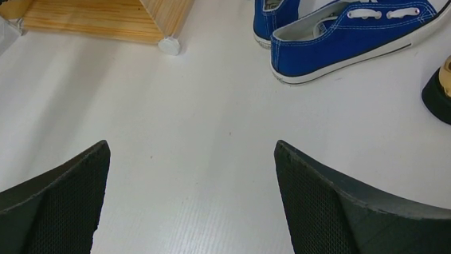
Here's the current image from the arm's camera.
### To drag the shiny gold black-soled shoe across to the blue sneaker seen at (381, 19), does it go up or down in the image?
Options: up | down
up

### Please say which way the blue sneaker must be moved horizontally for it to be centred in this photo.
Options: right | left
left

### Quick check: is the shiny gold black-soled shoe to the left of the end effector?
Options: Yes | No
No

